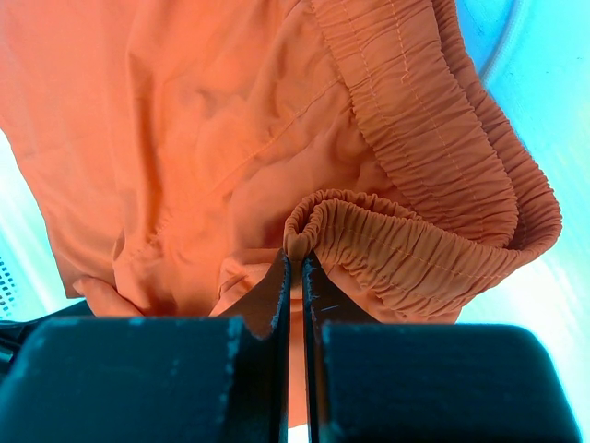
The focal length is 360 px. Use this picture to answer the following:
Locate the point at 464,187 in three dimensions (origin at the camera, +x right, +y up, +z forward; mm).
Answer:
(88, 13, 177)

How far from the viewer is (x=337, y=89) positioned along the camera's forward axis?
0.661 feet

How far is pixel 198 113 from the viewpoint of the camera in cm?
25.3

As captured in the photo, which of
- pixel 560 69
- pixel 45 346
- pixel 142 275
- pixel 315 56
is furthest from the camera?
pixel 142 275

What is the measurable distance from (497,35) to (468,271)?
0.109m

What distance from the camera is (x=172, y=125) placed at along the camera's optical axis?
0.269m

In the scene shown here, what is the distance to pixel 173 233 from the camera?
0.957ft

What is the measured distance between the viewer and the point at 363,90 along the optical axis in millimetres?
189

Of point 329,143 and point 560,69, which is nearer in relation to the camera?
point 560,69

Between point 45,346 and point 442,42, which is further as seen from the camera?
point 442,42

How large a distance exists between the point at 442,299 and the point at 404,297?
0.057ft

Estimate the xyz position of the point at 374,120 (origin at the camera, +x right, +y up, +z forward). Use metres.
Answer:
(0.046, 0.050, 0.190)

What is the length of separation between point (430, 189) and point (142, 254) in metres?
0.244

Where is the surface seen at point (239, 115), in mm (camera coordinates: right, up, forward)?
(-32, 64, 232)

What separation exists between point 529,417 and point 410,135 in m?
0.169

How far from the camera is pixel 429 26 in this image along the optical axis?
168 millimetres

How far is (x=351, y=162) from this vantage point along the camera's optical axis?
20.9 centimetres

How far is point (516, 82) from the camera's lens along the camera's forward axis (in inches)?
6.28

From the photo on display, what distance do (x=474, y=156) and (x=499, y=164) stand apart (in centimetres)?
1.2

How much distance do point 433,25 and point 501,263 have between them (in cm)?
11.5

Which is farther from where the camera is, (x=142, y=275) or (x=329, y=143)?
(x=142, y=275)

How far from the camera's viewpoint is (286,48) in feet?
0.684

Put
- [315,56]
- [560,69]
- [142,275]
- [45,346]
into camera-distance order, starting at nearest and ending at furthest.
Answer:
[45,346] < [560,69] < [315,56] < [142,275]
